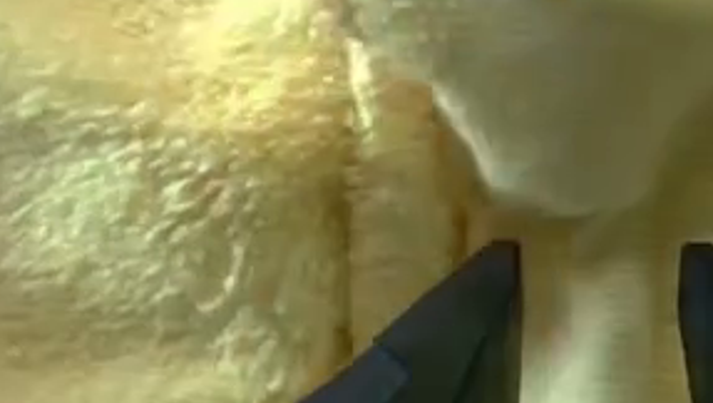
how far away is the surface at (627, 128) from the camera in this shot
Report lengths in cm. Number only.

9.7

how far past the surface at (453, 8) is the surface at (90, 287), depth-wise
Report lengths in cm. Number only.

3.1

What distance separates the surface at (627, 11) from the surface at (272, 240) (cm)? Number only.

5.6

Tell me how far into the scene the surface at (627, 11) sits, measured from the camera. Report lengths in cm. Number only.

8.4

Estimate the distance from the camera to the surface at (272, 240). Report lengths in cm. Number only.

11.3

depth from camera for the surface at (108, 279)
Report lengths in cm. Number only.

11.9

Give me the depth of the surface at (426, 190). Report lengths in cm. Number only.

10.9

